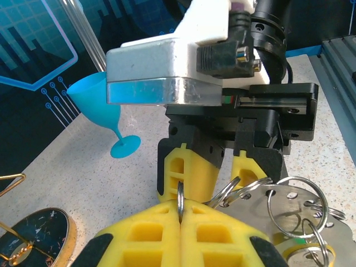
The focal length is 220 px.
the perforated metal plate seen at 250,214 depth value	12 centimetres
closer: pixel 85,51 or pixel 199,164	pixel 199,164
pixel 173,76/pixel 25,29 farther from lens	pixel 25,29
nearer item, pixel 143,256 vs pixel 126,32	pixel 143,256
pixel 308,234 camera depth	11 centimetres
